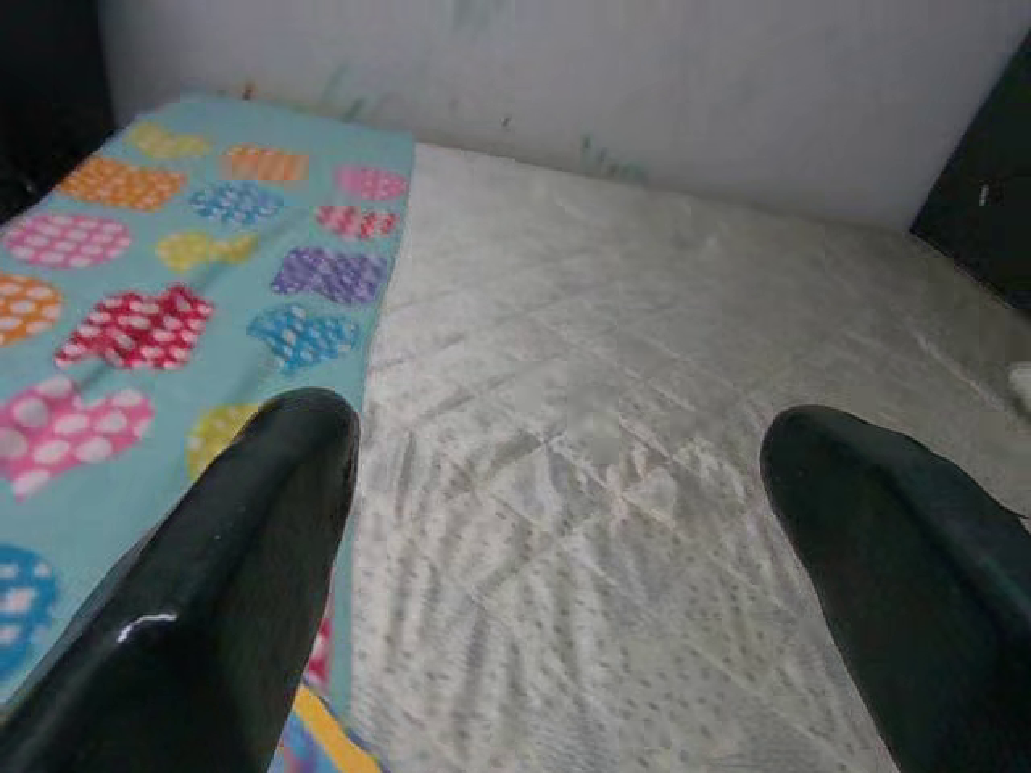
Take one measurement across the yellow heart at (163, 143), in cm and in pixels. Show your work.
Real size ≈ 11.6 cm
Opposite edges: (130, 134), (201, 154)
Apparent size = √((201 - 130)² + (154 - 134)²) = 74 px
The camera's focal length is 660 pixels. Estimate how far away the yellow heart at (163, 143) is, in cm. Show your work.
Distance from the camera = focal length × real size / apparent size = 660 × 11.6 / 74 = 103.5 cm
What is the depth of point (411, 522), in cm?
56.3
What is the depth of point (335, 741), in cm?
40.0
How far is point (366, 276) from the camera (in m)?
0.87
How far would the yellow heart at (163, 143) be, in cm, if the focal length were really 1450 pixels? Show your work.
Distance from the camera = focal length × real size / apparent size = 1450 × 11.6 / 74 = 227.3 cm
